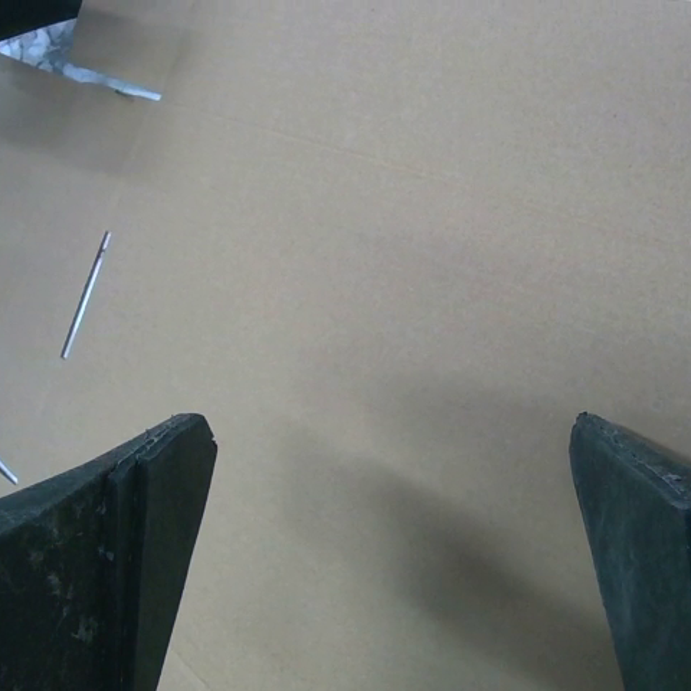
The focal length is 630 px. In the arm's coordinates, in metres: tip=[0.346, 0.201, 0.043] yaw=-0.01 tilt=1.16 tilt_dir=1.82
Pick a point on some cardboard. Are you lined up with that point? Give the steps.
Cardboard: at (472, 226)
Going straight down, the gripper lands at: (445, 436)
Gap right in the image ≈ 0.011 m
Gap up in the image ≈ 0.059 m
Image right, in the arm's axes = (cos(yaw), sin(yaw)) = (cos(-0.01), sin(-0.01)) = (1.000, -0.010)
Image up, in the arm's axes = (-sin(yaw), cos(yaw)) = (0.010, 1.000)
Move = gap right × image right + gap up × image up = 0.011 × (1.000, -0.010) + 0.059 × (0.010, 1.000) = (0.012, 0.059) m
New position = tip + move = (0.346, 0.201) + (0.012, 0.059) = (0.358, 0.260) m
Distance to move = √(0.012² + 0.059²) = 0.060 m
Lined up (within 0.02 m)? 0.060 ≥ 0.02, so no
